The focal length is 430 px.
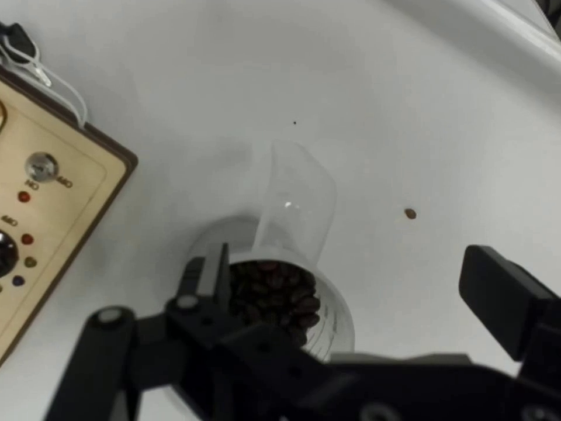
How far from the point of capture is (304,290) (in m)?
0.212

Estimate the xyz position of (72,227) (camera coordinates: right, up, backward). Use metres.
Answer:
(-0.105, -0.008, -0.212)

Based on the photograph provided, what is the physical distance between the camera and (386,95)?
0.803 feet

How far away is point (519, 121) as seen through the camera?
257 mm

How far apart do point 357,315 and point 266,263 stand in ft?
0.323

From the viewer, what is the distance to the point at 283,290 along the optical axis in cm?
21.6

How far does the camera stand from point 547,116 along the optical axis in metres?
0.258

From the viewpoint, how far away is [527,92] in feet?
0.825

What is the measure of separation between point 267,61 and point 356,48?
4.9 cm

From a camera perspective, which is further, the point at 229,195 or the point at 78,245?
the point at 229,195

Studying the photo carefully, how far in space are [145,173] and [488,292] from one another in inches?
7.06

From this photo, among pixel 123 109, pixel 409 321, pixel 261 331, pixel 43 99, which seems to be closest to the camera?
pixel 261 331

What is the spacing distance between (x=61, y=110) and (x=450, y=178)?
221mm

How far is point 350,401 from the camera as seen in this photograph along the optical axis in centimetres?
7.5

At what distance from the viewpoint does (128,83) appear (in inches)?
8.91

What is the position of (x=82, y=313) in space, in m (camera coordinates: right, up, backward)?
(-0.121, -0.063, -0.256)

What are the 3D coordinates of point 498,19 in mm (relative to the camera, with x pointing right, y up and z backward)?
(106, 94, -215)

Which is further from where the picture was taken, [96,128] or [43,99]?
[96,128]

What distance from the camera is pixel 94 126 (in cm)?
23.0

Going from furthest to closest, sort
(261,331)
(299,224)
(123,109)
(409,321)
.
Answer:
(409,321) > (299,224) > (123,109) > (261,331)

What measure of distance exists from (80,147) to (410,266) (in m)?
0.203

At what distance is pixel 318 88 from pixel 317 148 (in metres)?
0.033

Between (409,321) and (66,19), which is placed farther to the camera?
(409,321)
